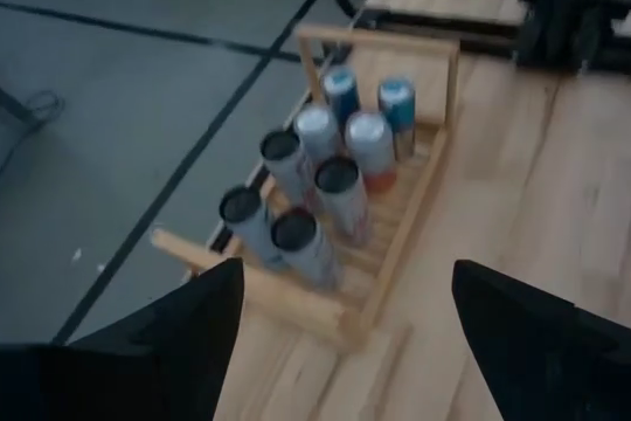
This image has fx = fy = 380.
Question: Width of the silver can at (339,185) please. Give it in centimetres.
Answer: Looks like 5.3 centimetres.

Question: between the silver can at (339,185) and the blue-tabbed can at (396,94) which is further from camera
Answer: The more distant is the blue-tabbed can.

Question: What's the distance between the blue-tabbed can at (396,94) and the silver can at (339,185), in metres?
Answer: That's roughly 0.172 metres.

